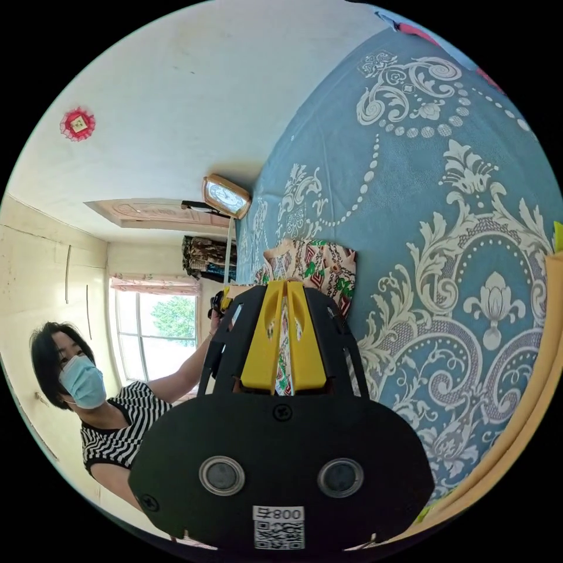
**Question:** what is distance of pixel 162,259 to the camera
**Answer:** 3033 millimetres.

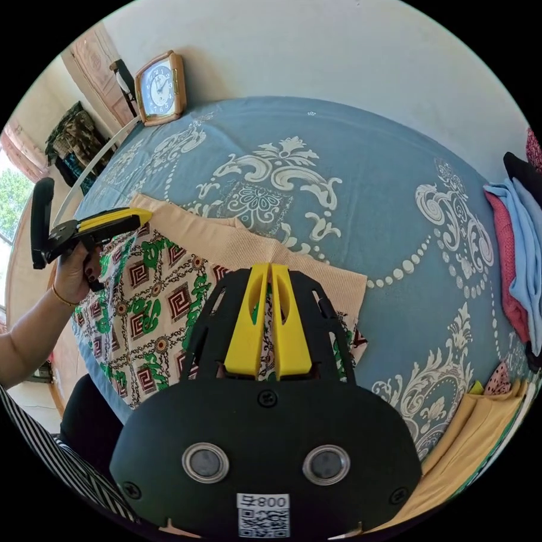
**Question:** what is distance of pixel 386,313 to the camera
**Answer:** 197 millimetres.

